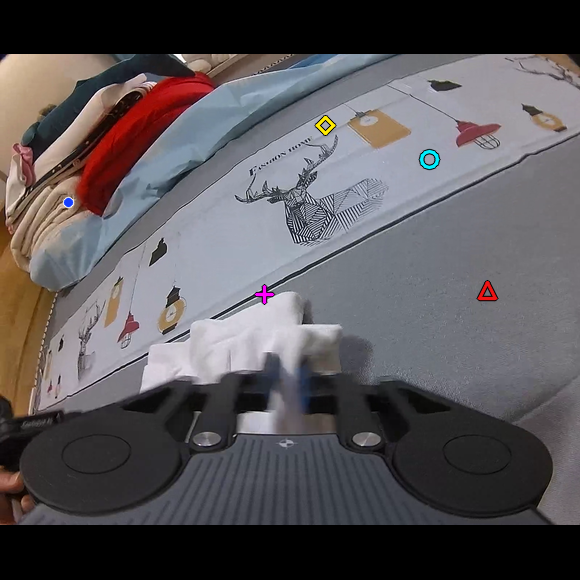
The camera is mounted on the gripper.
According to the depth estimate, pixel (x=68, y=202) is 72.4 cm from the camera.
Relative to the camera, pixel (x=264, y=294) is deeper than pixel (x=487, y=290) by 12.1 cm.
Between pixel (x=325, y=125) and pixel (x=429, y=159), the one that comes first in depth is pixel (x=429, y=159).
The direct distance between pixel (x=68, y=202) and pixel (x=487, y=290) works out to 117.4 cm.
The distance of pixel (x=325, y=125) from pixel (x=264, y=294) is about 32.4 cm.
